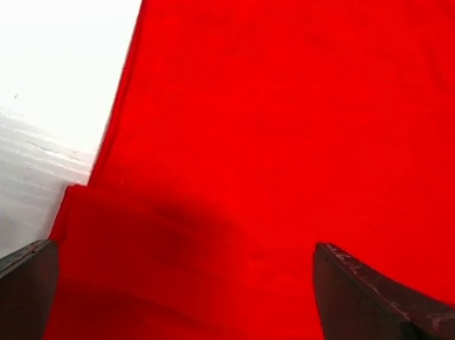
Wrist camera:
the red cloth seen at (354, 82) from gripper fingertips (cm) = 13.2
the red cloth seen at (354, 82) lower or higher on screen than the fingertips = higher
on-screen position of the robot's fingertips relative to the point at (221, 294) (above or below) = above
